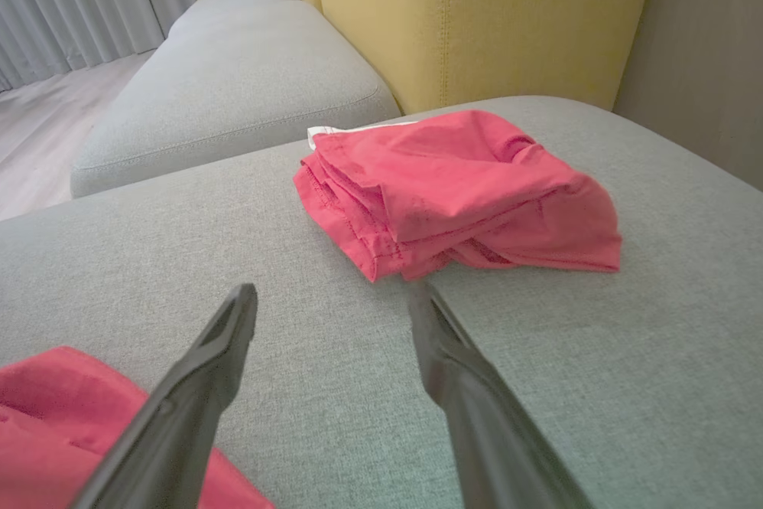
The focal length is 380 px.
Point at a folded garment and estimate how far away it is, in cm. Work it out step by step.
Position in the image: (449, 180)
Opposite edges: (301, 200), (604, 188)
Apparent span = √((604 − 301)² + (200 − 188)²) = 303 px
Actual span ≈ 16.7 cm
Distance = focal length × actual span ÷ apparent span = 380 × 16.7 ÷ 303 = 20.9 cm
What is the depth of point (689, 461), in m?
0.140
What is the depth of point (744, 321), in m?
0.174
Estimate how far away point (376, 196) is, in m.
0.195
